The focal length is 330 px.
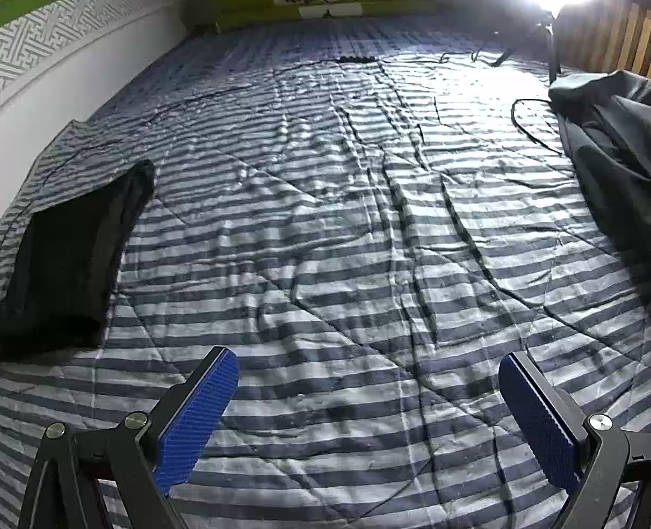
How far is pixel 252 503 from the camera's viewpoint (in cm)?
17.2

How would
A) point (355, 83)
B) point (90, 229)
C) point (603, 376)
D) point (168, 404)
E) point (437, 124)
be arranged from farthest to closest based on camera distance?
1. point (355, 83)
2. point (437, 124)
3. point (90, 229)
4. point (603, 376)
5. point (168, 404)

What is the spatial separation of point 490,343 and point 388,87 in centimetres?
46.3

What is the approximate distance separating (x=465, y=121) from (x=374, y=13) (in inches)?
40.45

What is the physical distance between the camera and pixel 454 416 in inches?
7.59

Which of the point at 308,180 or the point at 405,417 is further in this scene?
the point at 308,180

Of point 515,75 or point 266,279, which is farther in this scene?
point 515,75

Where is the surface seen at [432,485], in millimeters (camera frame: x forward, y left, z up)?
(167, -62, -141)

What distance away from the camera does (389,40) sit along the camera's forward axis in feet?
2.436

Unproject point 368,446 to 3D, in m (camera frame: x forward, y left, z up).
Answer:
(0.190, -0.024, -0.118)

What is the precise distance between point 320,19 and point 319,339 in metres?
1.269

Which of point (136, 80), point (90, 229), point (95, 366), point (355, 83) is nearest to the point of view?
point (95, 366)

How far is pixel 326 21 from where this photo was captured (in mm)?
1000

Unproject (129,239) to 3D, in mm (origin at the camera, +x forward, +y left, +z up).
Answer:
(341, 233, 27)

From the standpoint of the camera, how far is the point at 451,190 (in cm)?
32.6

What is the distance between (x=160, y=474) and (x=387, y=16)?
4.642 feet

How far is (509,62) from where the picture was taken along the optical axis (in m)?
0.592

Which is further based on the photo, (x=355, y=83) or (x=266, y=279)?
(x=355, y=83)

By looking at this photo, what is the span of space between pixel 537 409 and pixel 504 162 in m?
0.351

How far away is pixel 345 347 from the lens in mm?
238

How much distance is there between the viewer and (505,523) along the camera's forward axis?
13.8 centimetres

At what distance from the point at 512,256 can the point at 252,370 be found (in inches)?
9.51

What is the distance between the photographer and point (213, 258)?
307 millimetres
